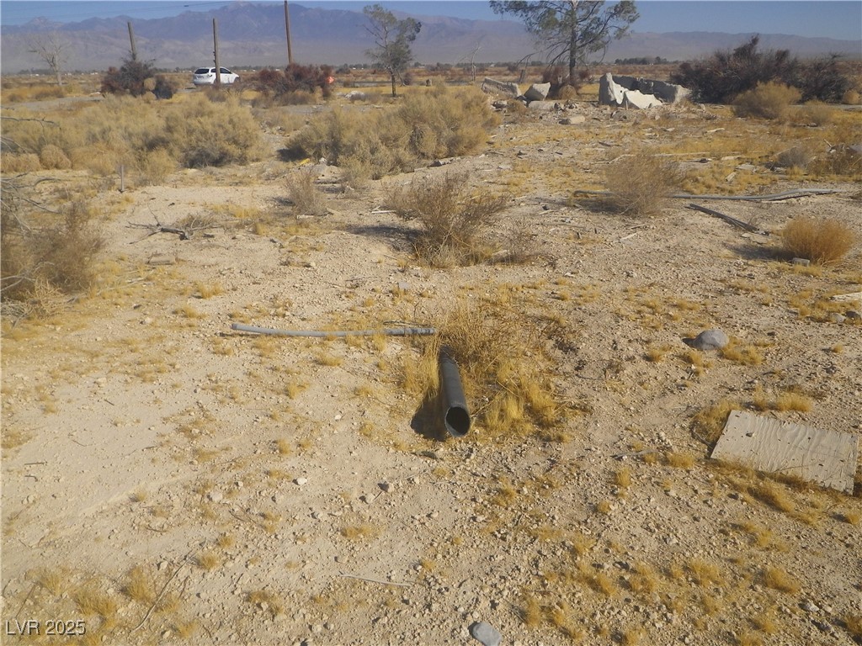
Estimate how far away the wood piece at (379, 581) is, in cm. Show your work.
Opposite edges: (340, 575), (410, 586)
Real span ≈ 23.3 cm
Apparent span = √((410 − 340)² + (586 − 575)²) = 71 px
Focal length ≈ 700 px
Depth = focal length × real span / apparent span = 700 × 23.3 / 71 = 229.7 cm
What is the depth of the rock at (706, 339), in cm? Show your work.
Opposite edges: (687, 341), (729, 338)
Real span ≈ 24.0 cm
Apparent span = √((729 − 687)² + (341 − 338)²) = 42 px
Depth = focal length × real span / apparent span = 700 × 24.0 / 42 = 400.0 cm
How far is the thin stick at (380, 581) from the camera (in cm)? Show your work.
Opposite edges: (339, 575), (412, 586)
Real span ≈ 23.8 cm
Apparent span = √((412 − 339)² + (586 − 575)²) = 74 px
Depth = focal length × real span / apparent span = 700 × 23.8 / 74 = 225.1 cm
